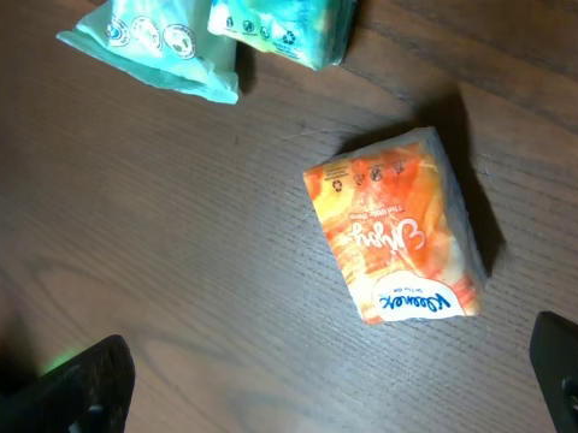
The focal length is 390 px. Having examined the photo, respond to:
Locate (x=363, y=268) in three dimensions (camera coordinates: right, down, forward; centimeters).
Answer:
(3.1, 2.2, 15.9)

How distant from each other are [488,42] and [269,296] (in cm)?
16.5

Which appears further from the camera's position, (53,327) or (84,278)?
(53,327)

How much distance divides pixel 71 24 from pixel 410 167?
21.4 cm

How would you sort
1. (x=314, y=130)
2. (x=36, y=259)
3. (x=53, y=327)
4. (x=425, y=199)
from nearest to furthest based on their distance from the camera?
(x=425, y=199), (x=314, y=130), (x=36, y=259), (x=53, y=327)

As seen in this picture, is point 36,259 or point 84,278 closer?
point 84,278

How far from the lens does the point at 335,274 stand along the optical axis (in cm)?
20.0

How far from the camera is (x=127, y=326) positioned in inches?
12.13

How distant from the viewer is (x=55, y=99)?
0.260 m

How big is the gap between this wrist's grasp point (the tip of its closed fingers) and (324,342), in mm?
130

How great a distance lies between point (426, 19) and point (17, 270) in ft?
1.257

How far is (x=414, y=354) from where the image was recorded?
0.632ft

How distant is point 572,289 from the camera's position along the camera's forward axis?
0.483ft

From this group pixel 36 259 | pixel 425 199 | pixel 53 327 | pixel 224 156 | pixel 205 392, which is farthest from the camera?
pixel 53 327

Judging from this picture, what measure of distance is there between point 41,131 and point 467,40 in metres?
0.273

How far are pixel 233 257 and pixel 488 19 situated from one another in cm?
17.0

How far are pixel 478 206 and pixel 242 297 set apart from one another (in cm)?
14.4

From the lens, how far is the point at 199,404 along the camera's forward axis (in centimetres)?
29.7

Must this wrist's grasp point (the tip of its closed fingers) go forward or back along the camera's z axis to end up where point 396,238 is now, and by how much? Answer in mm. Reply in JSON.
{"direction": "forward", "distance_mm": 49}

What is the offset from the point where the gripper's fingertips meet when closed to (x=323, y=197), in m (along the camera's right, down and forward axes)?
(0.007, -0.042, 0.062)

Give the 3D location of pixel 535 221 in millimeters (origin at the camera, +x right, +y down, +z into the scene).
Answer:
(97, 2, 146)

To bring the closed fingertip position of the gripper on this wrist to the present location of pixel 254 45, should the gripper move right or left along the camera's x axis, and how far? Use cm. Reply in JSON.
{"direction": "left", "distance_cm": 2.0}

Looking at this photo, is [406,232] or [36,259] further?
[36,259]

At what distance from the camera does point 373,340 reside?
0.202m

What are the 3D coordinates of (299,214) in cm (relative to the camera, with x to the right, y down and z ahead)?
(0.6, -0.1, 19.9)

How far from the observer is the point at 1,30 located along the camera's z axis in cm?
26.2

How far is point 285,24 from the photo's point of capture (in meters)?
0.138
